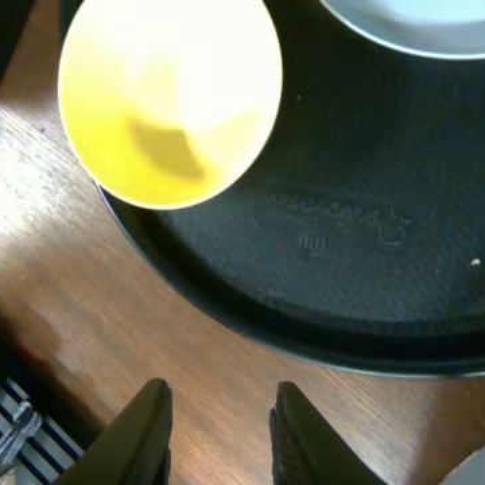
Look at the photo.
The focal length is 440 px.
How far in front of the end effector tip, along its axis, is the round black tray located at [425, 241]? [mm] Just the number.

129

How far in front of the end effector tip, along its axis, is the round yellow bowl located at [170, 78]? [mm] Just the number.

199

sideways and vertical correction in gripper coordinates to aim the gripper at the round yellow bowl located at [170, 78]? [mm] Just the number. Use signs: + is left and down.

29, -52

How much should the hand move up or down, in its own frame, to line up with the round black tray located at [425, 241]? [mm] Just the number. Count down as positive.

21

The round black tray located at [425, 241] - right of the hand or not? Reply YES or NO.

YES.

